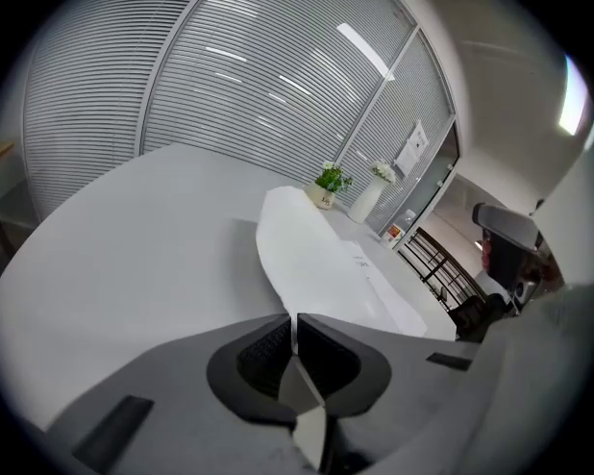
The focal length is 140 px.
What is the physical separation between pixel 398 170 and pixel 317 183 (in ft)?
3.877

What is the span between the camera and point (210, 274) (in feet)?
0.478

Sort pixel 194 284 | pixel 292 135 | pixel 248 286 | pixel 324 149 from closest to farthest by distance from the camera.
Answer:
1. pixel 194 284
2. pixel 248 286
3. pixel 292 135
4. pixel 324 149

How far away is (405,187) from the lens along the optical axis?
136.9 cm

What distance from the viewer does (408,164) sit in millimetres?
1133

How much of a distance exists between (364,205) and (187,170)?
713 millimetres

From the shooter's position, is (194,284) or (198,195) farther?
(198,195)

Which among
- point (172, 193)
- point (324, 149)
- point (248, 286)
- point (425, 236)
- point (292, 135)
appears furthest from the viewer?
point (425, 236)

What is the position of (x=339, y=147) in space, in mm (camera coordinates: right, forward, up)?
(287, 867, 605)

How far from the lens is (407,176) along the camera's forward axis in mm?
1236

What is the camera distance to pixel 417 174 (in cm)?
129.8

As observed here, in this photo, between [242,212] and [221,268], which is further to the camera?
[242,212]

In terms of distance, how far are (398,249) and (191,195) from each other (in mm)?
2883

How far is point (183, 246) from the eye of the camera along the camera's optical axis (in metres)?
0.155

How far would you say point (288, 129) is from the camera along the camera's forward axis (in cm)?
69.9

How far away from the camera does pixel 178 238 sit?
0.159 metres

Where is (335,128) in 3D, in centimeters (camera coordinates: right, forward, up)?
(24.5, 77.3, 68.7)

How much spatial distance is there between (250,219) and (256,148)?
64.4 cm

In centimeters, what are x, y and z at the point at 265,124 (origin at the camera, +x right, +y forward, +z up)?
(-16.2, 64.3, 59.6)

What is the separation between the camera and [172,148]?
423 mm

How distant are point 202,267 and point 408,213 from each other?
0.696m

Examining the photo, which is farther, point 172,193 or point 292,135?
point 292,135

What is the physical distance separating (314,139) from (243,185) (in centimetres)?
63.5
